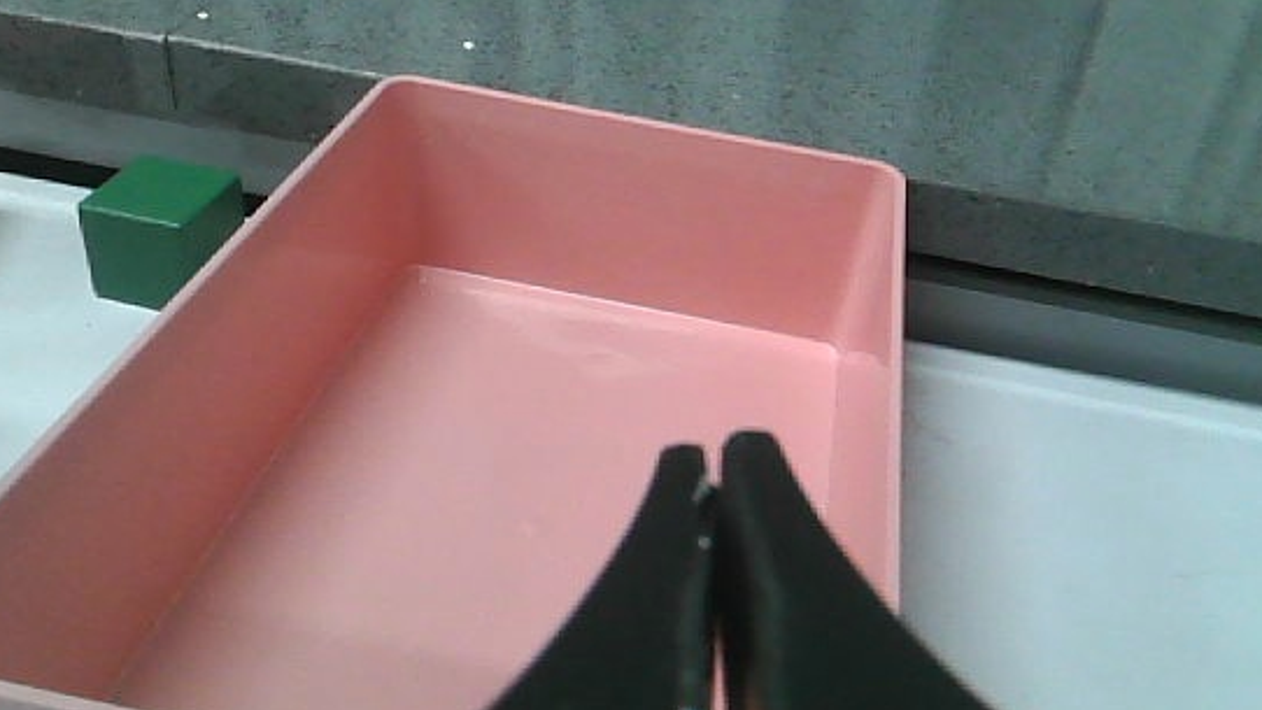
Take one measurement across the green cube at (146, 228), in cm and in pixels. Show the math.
True size: about 7.1 cm
Endpoints: (93, 282), (208, 167)
Size in pixels = sqrt((208 - 93)^2 + (282 - 167)^2) = 163 px
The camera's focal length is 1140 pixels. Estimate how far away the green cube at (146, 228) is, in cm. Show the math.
Distance from the camera = focal length * true size / size in pixels = 1140 * 7.1 / 163 = 49.7 cm
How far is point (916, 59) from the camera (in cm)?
63.9
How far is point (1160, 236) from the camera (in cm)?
51.8
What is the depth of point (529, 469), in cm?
46.0
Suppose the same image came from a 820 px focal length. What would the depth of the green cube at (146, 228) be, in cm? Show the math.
Distance from the camera = focal length * true size / size in pixels = 820 * 7.1 / 163 = 35.7 cm
